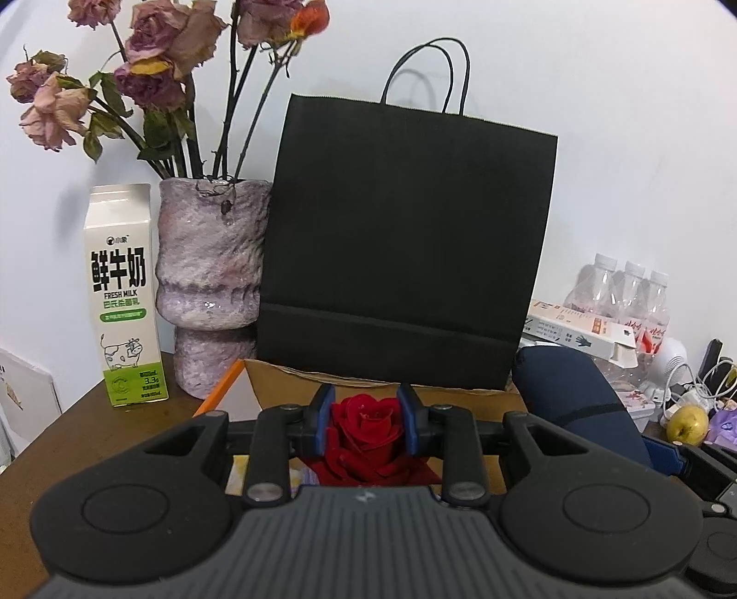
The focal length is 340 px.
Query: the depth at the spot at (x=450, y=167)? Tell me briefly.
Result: It's about 27.7 centimeters away.
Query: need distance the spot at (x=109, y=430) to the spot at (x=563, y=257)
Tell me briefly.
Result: I get 58.2 centimeters.
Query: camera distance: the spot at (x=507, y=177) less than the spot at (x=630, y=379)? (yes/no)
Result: yes
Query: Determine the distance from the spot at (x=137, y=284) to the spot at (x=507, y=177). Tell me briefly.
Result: 36.2 centimeters
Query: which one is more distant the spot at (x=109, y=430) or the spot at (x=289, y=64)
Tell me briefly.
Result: The spot at (x=289, y=64) is the more distant one.
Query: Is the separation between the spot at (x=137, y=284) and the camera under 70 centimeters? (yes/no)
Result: yes
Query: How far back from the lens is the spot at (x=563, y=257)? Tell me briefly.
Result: Approximately 40.7 centimeters.
